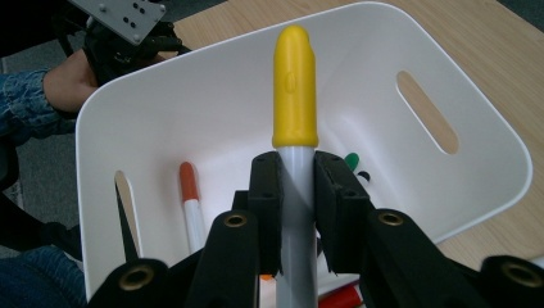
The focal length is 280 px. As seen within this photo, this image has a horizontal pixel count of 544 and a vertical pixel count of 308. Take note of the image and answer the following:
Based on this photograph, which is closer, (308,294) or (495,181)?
(308,294)

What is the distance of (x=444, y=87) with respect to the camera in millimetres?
201

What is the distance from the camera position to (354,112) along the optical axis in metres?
0.313

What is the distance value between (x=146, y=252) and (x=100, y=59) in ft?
0.668

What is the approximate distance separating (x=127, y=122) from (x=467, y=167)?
26.6cm

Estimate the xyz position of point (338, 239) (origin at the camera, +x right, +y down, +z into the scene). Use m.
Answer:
(0.018, 0.023, 0.074)

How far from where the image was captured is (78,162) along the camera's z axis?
0.575 ft

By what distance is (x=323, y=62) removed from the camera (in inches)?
10.49

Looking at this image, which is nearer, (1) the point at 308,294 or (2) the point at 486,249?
(1) the point at 308,294

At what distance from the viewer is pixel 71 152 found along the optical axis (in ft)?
3.563

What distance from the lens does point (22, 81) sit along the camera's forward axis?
1.115ft

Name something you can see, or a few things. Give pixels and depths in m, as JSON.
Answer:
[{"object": "yellow-capped marker", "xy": [295, 90], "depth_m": 0.099}, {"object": "bin", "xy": [513, 140], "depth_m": 0.165}]

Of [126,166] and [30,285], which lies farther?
[30,285]

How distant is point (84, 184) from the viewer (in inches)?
6.77

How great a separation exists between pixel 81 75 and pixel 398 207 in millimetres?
385

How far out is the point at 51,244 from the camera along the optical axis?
1.309 ft

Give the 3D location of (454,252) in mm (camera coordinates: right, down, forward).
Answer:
(182, 97, 274)

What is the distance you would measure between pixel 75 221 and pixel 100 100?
3.233ft
